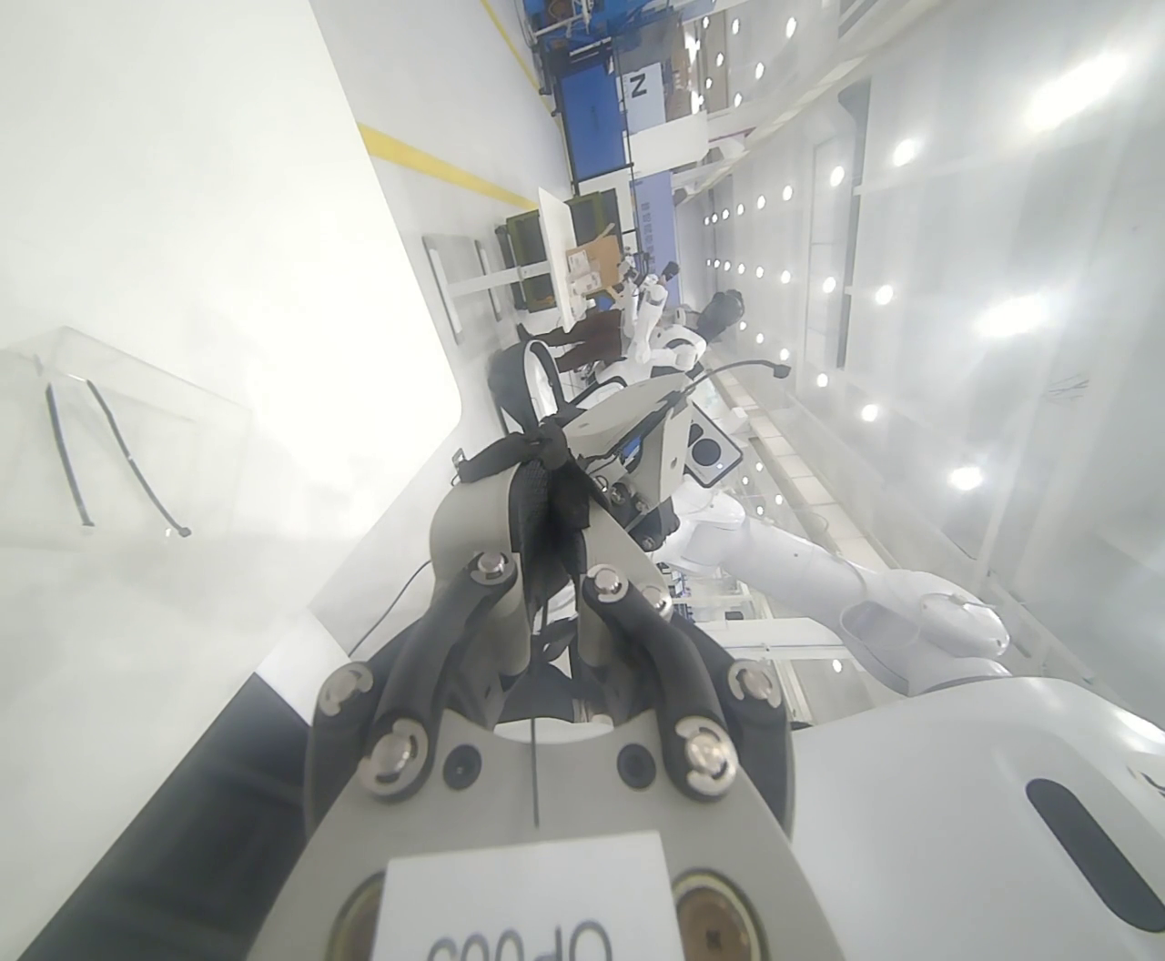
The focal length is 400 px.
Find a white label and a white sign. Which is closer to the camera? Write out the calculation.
White label: pixel (524, 895), depth ~ 4.7 cm
White sign: pixel (640, 86), depth ~ 496.4 cm
Compare the depths: 4.7 < 496.4
Answer: white label
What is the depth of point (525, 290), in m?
2.841
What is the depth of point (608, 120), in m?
4.914
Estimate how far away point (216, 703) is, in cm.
26.8
